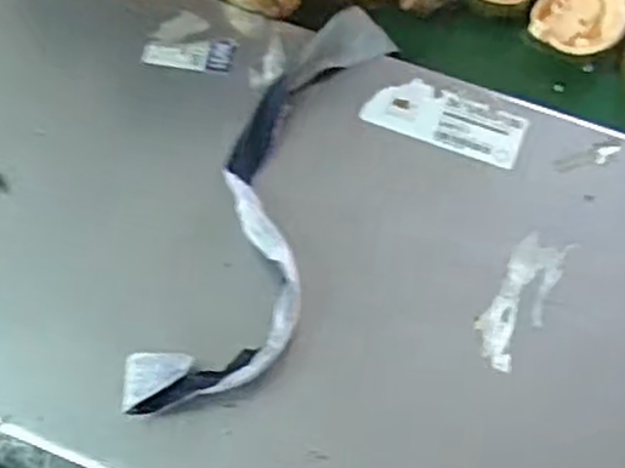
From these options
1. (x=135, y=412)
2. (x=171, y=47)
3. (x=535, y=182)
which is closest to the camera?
(x=135, y=412)

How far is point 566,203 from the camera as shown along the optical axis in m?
0.389

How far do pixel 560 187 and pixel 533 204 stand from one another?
0.054ft

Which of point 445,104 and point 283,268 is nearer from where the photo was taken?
point 283,268

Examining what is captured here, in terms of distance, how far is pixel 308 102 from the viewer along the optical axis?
1.377ft

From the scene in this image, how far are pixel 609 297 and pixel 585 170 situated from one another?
0.066 m

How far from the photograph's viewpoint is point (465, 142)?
1.326 feet

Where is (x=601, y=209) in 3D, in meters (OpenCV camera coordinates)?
(0.138, -0.012, 0.386)

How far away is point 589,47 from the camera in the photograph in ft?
1.430

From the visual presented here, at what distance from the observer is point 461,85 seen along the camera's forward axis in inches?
16.51

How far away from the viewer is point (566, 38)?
445 mm

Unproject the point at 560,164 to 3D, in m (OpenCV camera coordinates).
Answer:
(0.120, -0.034, 0.396)

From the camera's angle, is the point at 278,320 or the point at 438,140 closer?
the point at 278,320

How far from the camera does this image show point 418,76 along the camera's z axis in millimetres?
423

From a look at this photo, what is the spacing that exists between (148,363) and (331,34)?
18.8 centimetres

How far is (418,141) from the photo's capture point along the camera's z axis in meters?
0.406

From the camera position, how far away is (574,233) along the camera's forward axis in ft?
1.252

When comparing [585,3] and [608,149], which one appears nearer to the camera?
[608,149]

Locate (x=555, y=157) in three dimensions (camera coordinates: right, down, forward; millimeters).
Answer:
(119, -38, 398)

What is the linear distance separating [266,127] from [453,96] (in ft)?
0.313

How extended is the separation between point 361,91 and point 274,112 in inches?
1.85

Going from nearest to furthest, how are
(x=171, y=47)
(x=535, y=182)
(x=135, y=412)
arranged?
(x=135, y=412) → (x=535, y=182) → (x=171, y=47)

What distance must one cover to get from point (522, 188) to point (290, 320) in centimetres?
12.9
